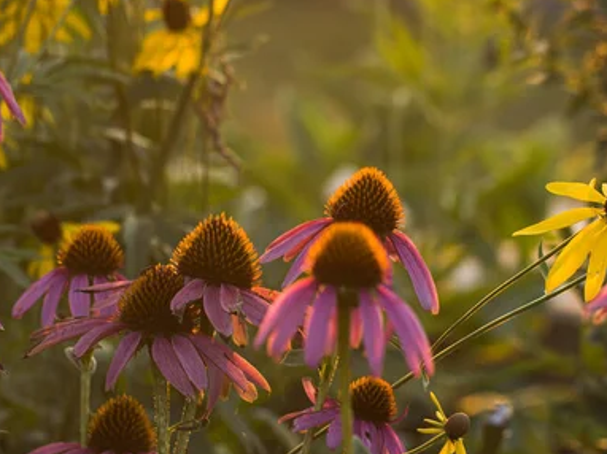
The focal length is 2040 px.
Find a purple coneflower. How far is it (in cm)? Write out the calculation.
Pixel: (161, 340)
Endpoints: (37, 330), (269, 384)
Size in the image = √((269 − 37)² + (384 − 330)²) = 238 px
Actual size ≈ 9.2 cm
Depth = focal length × actual size ÷ size in the image = 2040 × 9.2 ÷ 238 = 78.9 cm
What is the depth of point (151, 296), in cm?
78.9
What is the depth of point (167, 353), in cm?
78.1
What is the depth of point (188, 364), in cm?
77.1
